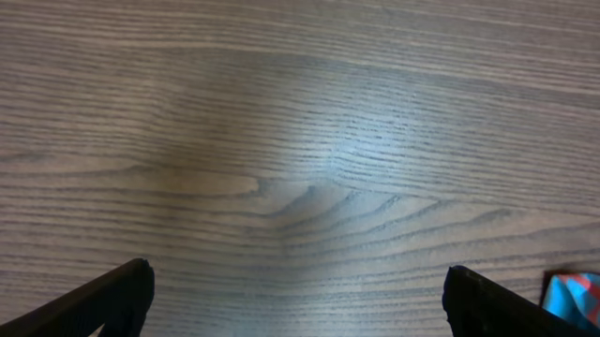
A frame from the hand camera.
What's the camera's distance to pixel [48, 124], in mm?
206 mm
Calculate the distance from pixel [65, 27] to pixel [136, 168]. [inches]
4.2 in
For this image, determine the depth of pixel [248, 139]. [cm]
21.4 cm
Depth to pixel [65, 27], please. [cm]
20.5 cm
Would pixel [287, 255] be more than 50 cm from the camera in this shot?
No
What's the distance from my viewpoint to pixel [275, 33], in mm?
213 mm
